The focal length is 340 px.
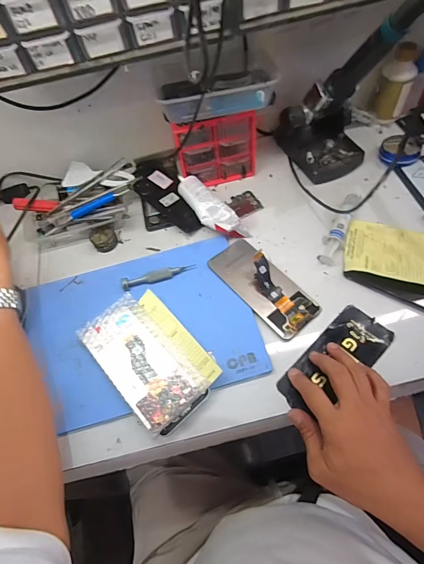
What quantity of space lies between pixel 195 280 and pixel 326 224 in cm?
21.7

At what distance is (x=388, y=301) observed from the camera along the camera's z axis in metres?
0.449

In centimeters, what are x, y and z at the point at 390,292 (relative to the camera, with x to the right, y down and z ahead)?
(23.6, 1.4, 45.3)

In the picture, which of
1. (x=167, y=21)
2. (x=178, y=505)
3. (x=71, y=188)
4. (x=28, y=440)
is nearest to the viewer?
(x=28, y=440)

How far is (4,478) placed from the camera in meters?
0.296

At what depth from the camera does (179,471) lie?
1.803 feet

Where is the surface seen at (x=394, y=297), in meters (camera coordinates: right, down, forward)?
(0.240, 0.020, 0.450)

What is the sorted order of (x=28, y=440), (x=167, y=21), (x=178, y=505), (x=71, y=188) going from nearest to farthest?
(x=28, y=440)
(x=167, y=21)
(x=178, y=505)
(x=71, y=188)

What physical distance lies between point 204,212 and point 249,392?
281 mm

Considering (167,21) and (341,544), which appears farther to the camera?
(167,21)

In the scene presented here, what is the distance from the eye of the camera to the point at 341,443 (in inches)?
13.12

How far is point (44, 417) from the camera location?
347 mm

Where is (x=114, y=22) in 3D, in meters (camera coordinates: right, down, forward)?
(-0.103, -0.273, 0.359)

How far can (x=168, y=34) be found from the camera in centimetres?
37.9

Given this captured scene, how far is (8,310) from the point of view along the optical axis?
1.176 ft

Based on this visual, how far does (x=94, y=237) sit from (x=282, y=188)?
1.046 feet

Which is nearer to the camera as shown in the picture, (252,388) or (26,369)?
(26,369)

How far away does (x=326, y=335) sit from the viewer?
0.438 m

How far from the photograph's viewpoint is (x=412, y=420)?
2.010ft

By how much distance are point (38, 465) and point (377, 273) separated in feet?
1.459

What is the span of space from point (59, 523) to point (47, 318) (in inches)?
10.00

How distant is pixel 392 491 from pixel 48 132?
709 mm

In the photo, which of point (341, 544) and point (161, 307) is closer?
point (341, 544)
